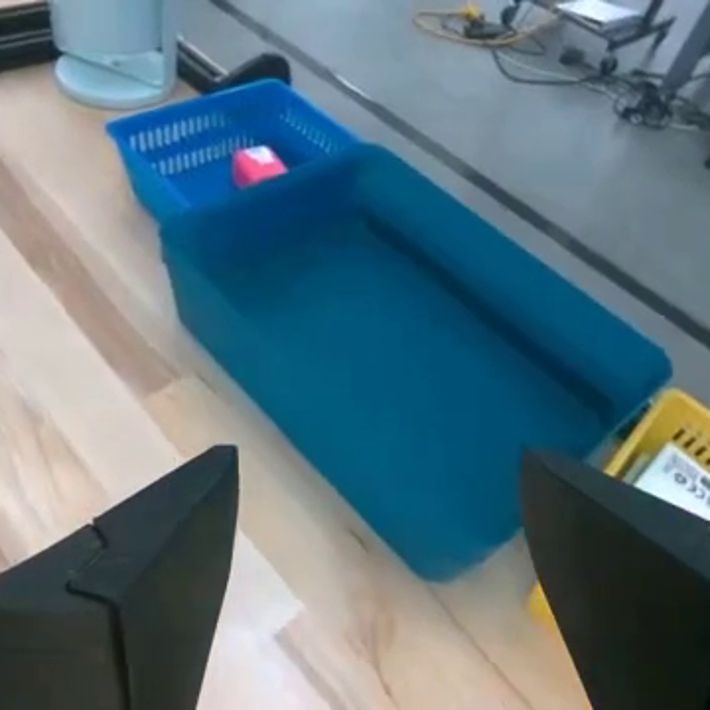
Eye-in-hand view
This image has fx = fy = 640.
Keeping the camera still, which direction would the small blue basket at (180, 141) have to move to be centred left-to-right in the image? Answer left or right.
Right.
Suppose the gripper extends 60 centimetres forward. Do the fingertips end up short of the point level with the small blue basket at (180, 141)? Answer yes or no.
No.
